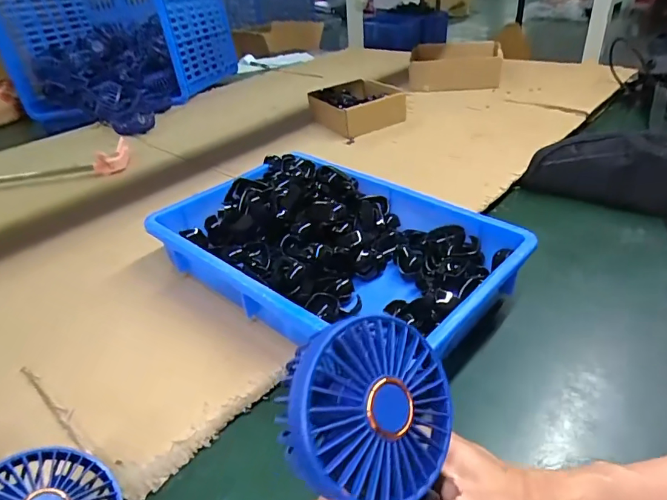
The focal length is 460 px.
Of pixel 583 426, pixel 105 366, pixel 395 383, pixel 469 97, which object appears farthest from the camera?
pixel 469 97

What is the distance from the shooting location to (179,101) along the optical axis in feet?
3.835

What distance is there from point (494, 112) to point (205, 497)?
84.7 cm

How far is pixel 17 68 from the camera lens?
1187 millimetres

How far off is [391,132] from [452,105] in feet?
0.711

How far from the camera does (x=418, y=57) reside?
42.35 inches

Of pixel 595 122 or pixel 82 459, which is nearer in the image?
pixel 82 459

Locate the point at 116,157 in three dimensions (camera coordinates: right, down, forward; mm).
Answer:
(-383, -163, 818)

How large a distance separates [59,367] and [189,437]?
162 millimetres

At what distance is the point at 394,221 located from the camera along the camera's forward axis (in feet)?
1.866

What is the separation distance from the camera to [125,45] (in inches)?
54.16

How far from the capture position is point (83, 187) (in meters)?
0.795

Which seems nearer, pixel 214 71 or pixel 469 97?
pixel 469 97

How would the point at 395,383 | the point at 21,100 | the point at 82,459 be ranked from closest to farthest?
1. the point at 395,383
2. the point at 82,459
3. the point at 21,100

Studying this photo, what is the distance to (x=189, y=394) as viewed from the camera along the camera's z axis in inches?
15.46

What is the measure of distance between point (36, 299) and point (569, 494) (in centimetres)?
54.5

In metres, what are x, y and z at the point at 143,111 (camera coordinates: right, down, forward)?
(-0.454, -0.332, 1.105)

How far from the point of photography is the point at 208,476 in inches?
13.94

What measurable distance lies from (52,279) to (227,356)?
0.923 feet

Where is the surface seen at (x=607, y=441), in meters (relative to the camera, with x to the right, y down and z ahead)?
(0.221, 0.154, 0.362)

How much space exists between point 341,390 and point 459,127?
2.418ft

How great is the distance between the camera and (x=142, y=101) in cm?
112.7

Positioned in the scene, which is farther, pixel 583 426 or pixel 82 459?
pixel 583 426
